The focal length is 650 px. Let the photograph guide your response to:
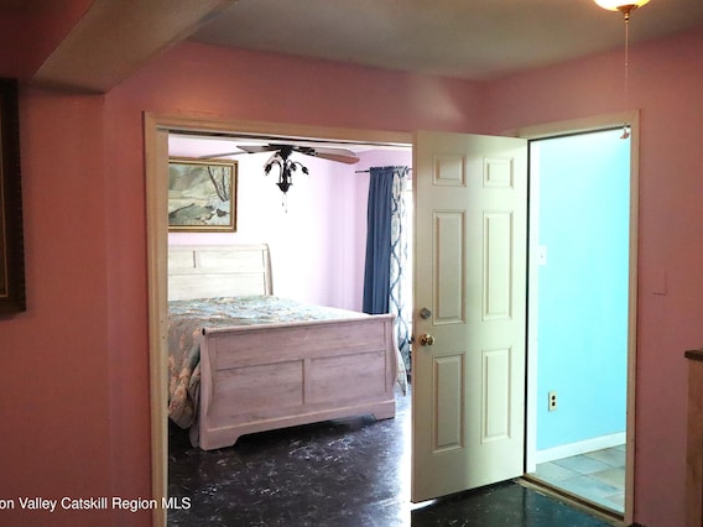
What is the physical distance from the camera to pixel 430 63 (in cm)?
335

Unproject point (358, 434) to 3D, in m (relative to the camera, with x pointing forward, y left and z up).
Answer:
(4.67, -0.05, -1.23)

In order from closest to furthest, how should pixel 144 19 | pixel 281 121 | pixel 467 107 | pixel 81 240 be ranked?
1. pixel 144 19
2. pixel 81 240
3. pixel 281 121
4. pixel 467 107

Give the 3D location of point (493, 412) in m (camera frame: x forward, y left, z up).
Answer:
(3.63, -0.79, -0.83)

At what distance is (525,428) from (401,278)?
10.1 ft

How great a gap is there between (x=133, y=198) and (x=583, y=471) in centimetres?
301

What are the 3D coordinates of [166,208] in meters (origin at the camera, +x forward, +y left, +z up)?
(2.99, 0.85, 0.25)

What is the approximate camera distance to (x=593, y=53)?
320cm

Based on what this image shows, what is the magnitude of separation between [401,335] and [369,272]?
2.67 ft

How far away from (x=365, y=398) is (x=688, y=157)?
9.51 ft

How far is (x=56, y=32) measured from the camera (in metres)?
1.95

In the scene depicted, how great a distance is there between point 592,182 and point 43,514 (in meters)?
3.55

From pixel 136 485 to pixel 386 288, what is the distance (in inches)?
163

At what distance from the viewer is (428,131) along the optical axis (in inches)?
130

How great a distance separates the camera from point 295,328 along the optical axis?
4603 mm

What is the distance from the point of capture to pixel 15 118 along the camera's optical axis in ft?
8.12

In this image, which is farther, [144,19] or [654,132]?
[654,132]

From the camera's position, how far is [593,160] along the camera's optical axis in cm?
421

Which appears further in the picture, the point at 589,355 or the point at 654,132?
the point at 589,355

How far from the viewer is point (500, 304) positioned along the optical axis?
143 inches

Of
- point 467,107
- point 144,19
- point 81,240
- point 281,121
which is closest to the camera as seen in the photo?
point 144,19

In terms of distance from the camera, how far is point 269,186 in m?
7.07

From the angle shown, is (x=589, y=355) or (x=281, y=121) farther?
(x=589, y=355)
